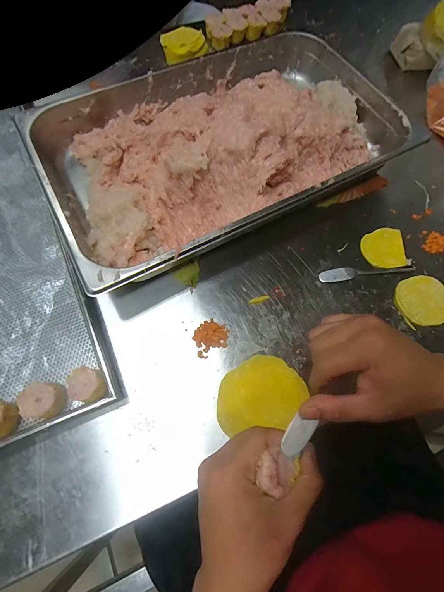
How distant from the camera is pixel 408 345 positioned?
0.26 metres

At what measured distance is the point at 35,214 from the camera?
43.3 cm

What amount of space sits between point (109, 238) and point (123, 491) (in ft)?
0.99

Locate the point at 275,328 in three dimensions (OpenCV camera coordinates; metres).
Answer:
(0.071, 0.043, 0.392)

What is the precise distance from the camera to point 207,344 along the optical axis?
381 mm

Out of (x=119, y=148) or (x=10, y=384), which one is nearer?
(x=10, y=384)

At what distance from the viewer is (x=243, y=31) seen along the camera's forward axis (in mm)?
588

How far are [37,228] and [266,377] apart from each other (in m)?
0.38

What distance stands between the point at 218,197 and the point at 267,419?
0.29m

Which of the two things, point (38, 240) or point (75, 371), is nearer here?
point (75, 371)

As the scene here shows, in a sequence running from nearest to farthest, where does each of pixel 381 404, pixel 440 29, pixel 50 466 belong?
1. pixel 381 404
2. pixel 50 466
3. pixel 440 29

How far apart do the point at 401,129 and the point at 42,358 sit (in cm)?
60.4

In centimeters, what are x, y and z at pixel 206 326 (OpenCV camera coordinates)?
(-2.0, 3.9, 37.9)

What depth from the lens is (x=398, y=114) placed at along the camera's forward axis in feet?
1.48

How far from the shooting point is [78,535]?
1.003ft

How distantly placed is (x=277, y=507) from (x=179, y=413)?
167 mm

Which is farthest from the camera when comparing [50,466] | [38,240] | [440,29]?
[440,29]

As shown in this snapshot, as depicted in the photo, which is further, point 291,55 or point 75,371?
point 291,55

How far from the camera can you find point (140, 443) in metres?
0.34

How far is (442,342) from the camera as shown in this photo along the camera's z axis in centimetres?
39.2

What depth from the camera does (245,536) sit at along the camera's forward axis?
20.0 cm

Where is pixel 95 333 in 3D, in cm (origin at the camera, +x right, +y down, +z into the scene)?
(-15.5, 4.5, 36.5)

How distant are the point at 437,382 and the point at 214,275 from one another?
0.28 m
